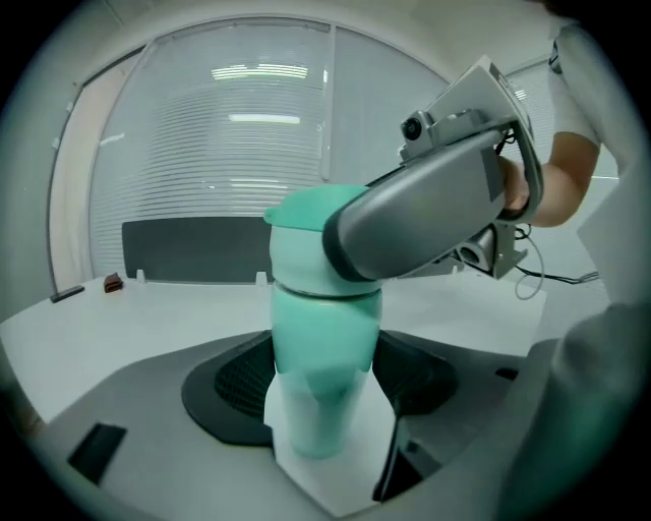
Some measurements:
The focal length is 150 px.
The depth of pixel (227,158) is 0.47 m.
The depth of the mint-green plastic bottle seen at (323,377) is 0.07 m.
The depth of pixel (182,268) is 0.47 m.
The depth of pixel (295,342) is 0.07 m.
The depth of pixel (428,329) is 0.32 m.
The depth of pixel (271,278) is 0.57 m.
